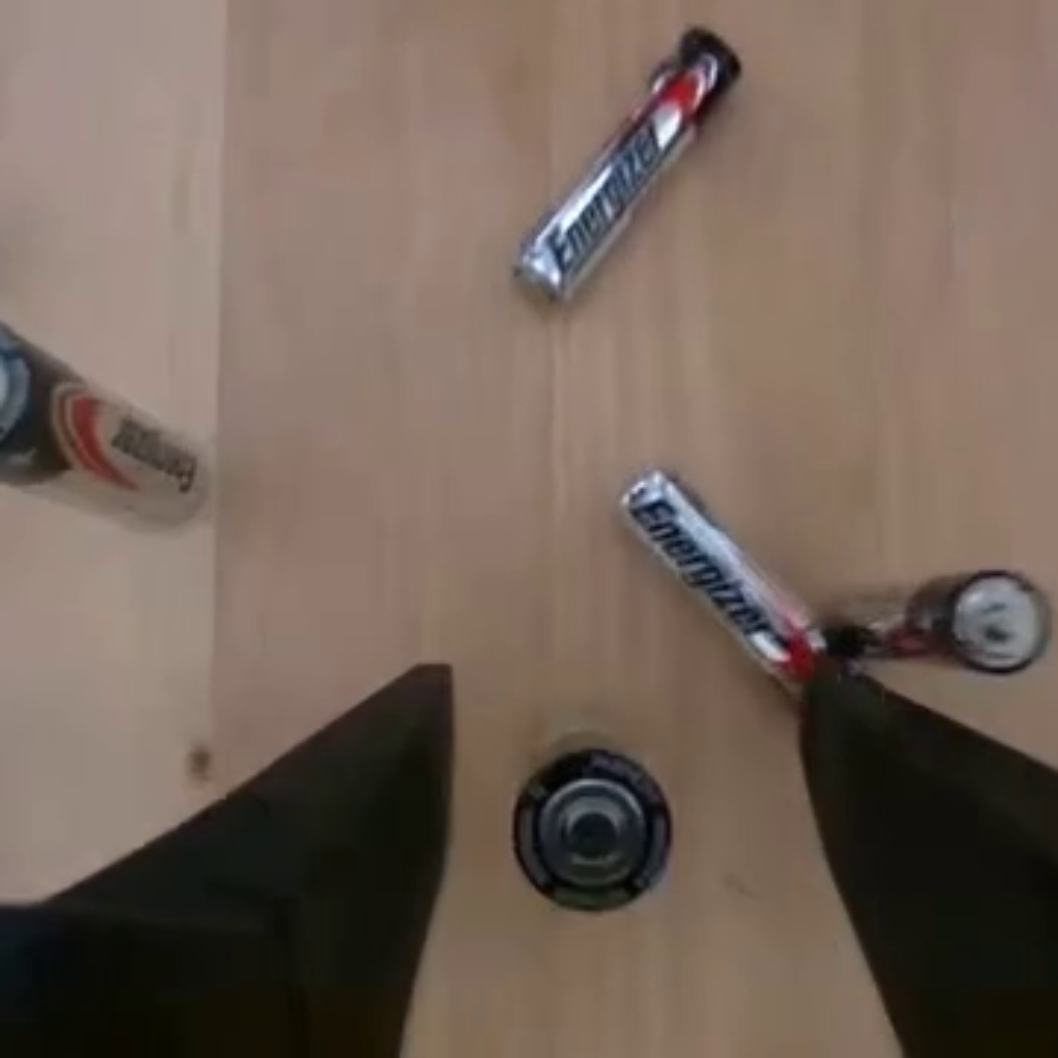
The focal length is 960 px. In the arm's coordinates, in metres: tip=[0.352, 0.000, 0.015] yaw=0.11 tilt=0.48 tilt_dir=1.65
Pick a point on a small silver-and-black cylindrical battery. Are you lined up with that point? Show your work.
Small silver-and-black cylindrical battery: pixel (592, 824)
Spot straight below the gripper: (631, 696)
Offset right in the picture ≈ -0.006 m
Offset up in the picture ≈ -0.016 m
Picture right, in the arm's axes = (cos(yaw), sin(yaw)) = (cos(0.11), sin(0.11)) = (0.994, 0.110)
Picture up, in the arm's axes = (-sin(yaw), cos(yaw)) = (-0.110, 0.994)
Move = offset right · picture right + offset up · picture up = -0.006 · (0.994, 0.110) + (-0.016) · (-0.110, 0.994) = (-0.004, -0.017) m
New position = tip + move = (0.352, 0.000) + (-0.004, -0.017) = (0.348, -0.017) m
Length of the move = √((-0.004)² + (-0.017)²) = 0.017 m
Lined up (within 0.02 m)? 0.017 < 0.02, so yes
